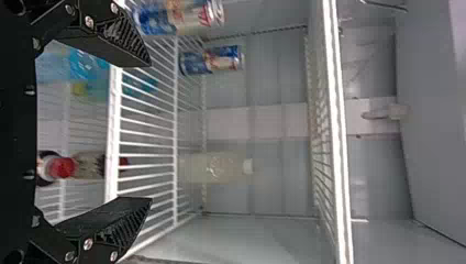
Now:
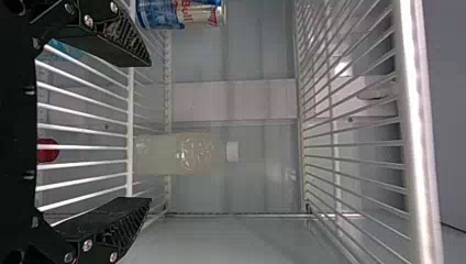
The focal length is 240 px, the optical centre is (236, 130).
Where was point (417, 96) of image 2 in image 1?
[338, 140]
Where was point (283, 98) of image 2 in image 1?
[295, 119]
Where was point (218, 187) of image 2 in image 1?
[244, 193]
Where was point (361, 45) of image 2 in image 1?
[366, 70]
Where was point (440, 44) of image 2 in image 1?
[425, 74]
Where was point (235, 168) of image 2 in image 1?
[258, 178]
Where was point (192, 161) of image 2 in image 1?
[218, 173]
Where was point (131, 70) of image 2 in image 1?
[175, 109]
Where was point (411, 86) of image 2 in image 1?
[334, 134]
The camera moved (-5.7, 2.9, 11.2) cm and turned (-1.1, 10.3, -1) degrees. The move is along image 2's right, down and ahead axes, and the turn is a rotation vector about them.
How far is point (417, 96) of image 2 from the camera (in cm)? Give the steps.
In image 1: (338, 140)
Lens distortion: small
With the camera's turn undone = (338, 140) rotated by (1.1, -10.3, 1) degrees = (290, 136)
Shift in x = 290 - 417 = -127 px
Pixels from centre = 290 - 236 = 54 px
Depth = (focal length · move right - pixels from centre · move ahead) / shift = (240 · (-5.7) - 54 · 11.2) / (-127) = (-1368 - 604.8) / (-127) = -1972.8 / (-127) = 15.5 cm
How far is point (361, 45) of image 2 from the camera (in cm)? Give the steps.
In image 1: (366, 70)
Lens distortion: small
With the camera's turn undone = (366, 70) rotated by (1.1, -10.3, 1) degrees = (316, 72)
Shift in x = 316 - 361 = -45 px
Pixels from centre = 316 - 236 = 80 px
Depth = (focal length · move right - pixels from centre · move ahead) / shift = (240 · (-5.7) - 80 · 11.2) / (-45) = (-1368 - 896) / (-45) = -2264 / (-45) = 50.3 cm
